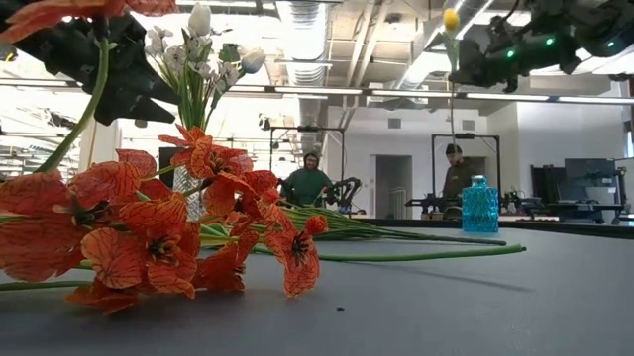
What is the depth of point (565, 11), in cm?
48.1
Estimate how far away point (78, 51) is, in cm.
37.0
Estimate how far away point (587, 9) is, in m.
0.458
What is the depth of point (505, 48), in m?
0.563
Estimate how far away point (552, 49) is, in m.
0.502
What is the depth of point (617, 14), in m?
0.436
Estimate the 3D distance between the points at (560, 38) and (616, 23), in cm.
6.7
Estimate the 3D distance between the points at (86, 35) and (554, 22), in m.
0.642
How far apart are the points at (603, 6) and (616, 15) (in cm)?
2.3
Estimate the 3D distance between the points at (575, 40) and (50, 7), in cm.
72.8
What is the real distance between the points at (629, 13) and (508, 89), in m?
0.215
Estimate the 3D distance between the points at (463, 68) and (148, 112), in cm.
50.4
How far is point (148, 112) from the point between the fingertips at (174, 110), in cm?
4.1
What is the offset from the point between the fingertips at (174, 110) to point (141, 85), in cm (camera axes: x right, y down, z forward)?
-1.6, -1.8, -5.4
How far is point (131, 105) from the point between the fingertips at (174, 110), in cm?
6.0
